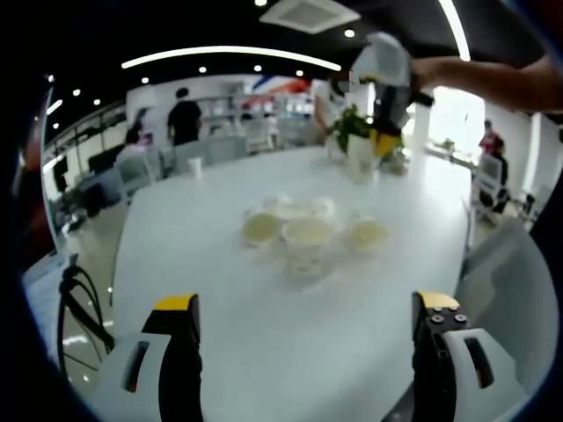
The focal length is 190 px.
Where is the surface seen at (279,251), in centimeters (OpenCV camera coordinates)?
(-4.0, 7.1, 36.8)

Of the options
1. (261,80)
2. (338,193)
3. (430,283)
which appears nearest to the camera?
(430,283)

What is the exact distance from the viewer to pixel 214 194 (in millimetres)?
624

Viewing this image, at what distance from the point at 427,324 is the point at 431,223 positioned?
0.509 metres

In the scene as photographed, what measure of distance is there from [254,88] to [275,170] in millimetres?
5055

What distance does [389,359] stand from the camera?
169 mm

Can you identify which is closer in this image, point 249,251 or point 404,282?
point 404,282

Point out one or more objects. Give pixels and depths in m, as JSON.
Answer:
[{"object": "potted green plant", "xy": [352, 127], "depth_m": 0.771}]

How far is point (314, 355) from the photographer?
188 millimetres

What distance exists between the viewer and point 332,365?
0.174 meters

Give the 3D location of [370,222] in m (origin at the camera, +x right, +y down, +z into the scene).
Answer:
(0.138, 0.013, 0.343)

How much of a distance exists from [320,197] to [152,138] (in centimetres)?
294.9

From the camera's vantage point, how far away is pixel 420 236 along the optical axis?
40.2cm

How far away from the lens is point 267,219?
0.365m

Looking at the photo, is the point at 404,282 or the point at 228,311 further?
the point at 404,282

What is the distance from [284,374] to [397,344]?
0.506 feet

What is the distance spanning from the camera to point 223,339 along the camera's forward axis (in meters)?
0.200

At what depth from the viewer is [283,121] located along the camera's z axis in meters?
2.917
